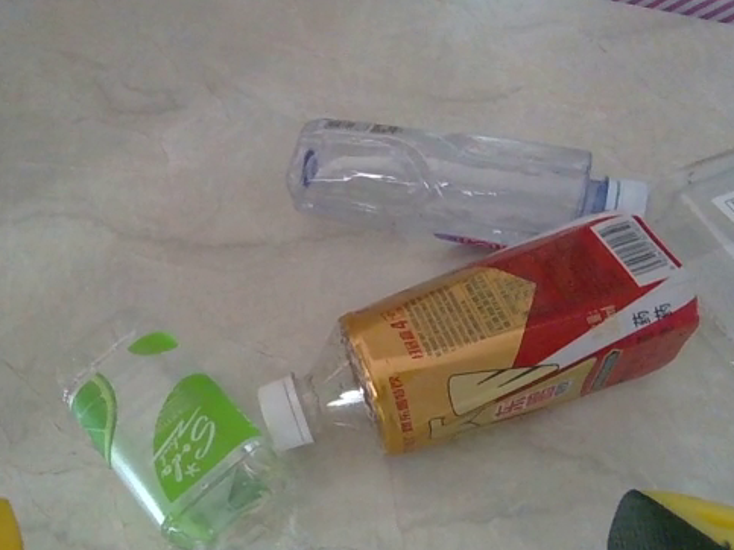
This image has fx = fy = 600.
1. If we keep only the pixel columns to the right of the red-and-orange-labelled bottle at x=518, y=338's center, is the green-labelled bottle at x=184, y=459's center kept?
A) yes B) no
B)
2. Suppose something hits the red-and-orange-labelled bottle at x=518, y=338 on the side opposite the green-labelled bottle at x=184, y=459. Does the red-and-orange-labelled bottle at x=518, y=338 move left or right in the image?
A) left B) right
A)
